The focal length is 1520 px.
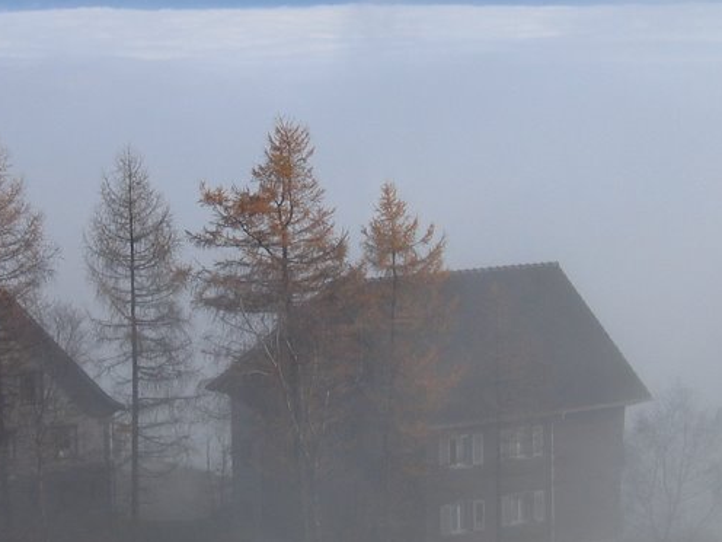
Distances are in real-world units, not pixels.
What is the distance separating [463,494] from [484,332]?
18.8 ft

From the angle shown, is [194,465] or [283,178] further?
[194,465]

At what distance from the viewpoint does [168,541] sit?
53.7 metres

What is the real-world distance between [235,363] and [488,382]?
29.7 feet

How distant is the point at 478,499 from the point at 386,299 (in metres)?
9.02

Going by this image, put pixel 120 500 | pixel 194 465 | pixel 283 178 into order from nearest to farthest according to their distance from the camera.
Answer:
pixel 283 178, pixel 120 500, pixel 194 465

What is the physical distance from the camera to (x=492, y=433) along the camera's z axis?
176 feet

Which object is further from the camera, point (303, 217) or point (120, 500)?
point (120, 500)

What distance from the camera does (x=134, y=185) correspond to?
47.9 meters

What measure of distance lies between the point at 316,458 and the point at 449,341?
6.81 metres

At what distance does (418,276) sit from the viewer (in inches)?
1912

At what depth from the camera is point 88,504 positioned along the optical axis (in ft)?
178

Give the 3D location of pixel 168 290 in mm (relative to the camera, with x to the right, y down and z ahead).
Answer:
(-6113, 637, 48045)

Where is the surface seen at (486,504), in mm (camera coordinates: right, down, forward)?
(4301, 8033, 53537)

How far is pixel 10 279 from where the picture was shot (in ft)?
156

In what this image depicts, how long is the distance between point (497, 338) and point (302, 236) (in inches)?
378

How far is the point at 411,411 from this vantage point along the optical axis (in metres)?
49.6

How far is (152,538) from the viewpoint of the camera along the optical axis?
53571mm

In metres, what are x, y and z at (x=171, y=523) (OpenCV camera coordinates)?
(-6.93, 9.20, 55.70)

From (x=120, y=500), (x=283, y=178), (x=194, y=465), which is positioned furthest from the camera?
(x=194, y=465)

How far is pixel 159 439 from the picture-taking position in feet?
165

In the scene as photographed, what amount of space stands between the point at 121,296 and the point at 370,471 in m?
10.1

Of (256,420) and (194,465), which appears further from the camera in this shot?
(194,465)
